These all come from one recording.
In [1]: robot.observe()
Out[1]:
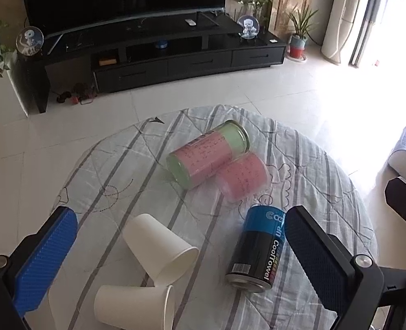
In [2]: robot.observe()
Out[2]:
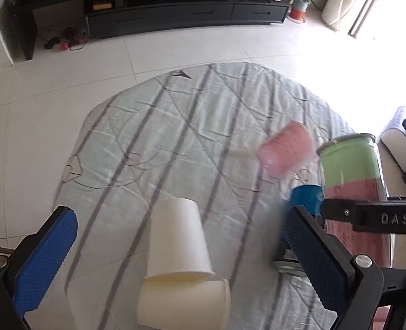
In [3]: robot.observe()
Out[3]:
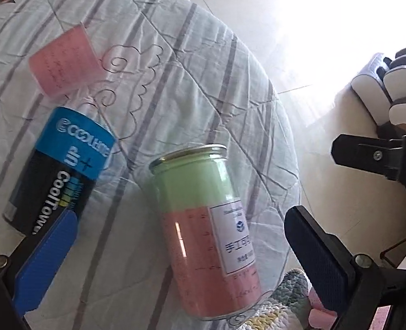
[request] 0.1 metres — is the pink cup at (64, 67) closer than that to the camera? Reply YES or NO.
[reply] NO
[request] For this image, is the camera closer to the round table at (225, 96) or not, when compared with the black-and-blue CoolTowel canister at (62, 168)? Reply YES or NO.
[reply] NO
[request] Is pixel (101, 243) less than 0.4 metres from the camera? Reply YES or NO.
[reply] YES
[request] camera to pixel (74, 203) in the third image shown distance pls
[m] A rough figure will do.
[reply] 0.18 metres
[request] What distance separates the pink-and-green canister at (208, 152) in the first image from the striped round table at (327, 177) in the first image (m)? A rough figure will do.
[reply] 0.25 metres
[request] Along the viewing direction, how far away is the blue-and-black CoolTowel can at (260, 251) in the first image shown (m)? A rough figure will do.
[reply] 0.30 metres
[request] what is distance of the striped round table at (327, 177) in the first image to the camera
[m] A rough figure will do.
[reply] 0.45 metres
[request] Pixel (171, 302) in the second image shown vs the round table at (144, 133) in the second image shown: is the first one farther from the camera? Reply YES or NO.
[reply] NO
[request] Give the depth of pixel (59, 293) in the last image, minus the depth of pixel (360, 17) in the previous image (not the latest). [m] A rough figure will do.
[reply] -1.79 metres
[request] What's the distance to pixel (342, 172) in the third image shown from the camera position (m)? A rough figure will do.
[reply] 1.19 metres
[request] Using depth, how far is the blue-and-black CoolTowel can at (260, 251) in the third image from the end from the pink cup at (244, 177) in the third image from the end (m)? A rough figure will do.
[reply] 0.12 metres
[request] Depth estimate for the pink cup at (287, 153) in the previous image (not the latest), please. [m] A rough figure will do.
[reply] 0.33 metres
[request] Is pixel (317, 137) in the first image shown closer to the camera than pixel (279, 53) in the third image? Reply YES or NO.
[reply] NO
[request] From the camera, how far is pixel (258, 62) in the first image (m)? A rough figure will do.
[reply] 1.95 metres
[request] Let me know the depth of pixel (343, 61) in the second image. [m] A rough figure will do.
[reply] 1.85 metres
